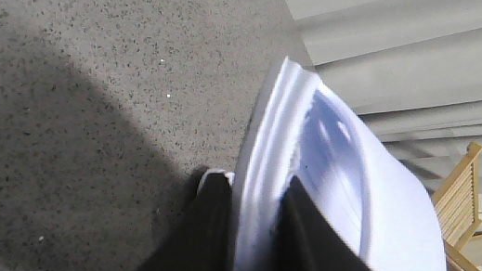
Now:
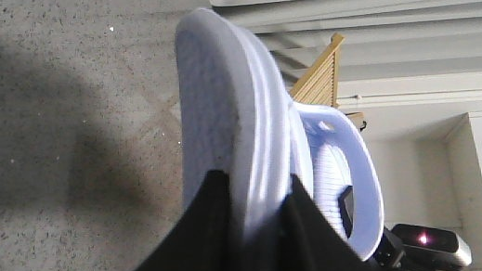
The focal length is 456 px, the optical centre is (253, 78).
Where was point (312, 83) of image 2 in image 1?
[450, 196]
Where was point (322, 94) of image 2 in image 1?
[462, 207]
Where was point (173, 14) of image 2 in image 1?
hidden
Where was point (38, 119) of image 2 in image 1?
hidden
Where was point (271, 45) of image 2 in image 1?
[400, 154]
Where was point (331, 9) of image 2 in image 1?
[464, 117]
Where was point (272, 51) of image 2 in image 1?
[400, 160]
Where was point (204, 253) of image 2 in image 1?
on the gripper
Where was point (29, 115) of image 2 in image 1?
hidden
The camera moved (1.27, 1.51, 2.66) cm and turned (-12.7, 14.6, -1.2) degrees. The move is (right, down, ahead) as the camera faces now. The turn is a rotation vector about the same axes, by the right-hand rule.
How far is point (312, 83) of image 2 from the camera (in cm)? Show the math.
Match in image 1: (450, 196)
Lens distortion: small
Without the rotation = (450, 196) rotated by (12.7, -14.6, 1.2) degrees = (318, 90)
Shift in y = 90 - 83 = 7 px, too small to triangulate
Depth by eye ~ 103.3 cm
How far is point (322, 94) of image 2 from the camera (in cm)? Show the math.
Match in image 1: (462, 207)
Lens distortion: small
Without the rotation = (462, 207) rotated by (12.7, -14.6, 1.2) degrees = (327, 99)
Shift in x = 327 - 322 = 5 px, too small to triangulate
Depth by eye ~ 118.8 cm
